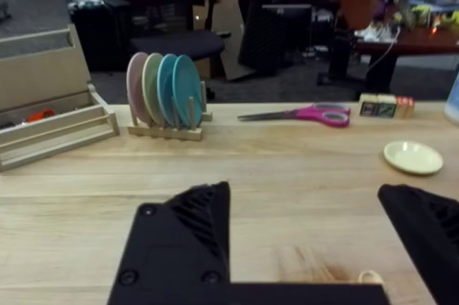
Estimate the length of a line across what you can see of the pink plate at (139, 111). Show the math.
Real span ≈ 10.0 cm
Opposite edges: (136, 53), (139, 119)
Apparent span = √((139 − 136)² + (119 − 53)²) = 66 px
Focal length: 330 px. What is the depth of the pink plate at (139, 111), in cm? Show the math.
Distance from the camera = focal length × real span / apparent span = 330 × 10.0 / 66 = 50.0 cm
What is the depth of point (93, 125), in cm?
55.6
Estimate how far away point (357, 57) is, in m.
3.050
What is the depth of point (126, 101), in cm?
239.7
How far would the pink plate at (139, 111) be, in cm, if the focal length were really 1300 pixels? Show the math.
Distance from the camera = focal length × real span / apparent span = 1300 × 10.0 / 66 = 197.0 cm
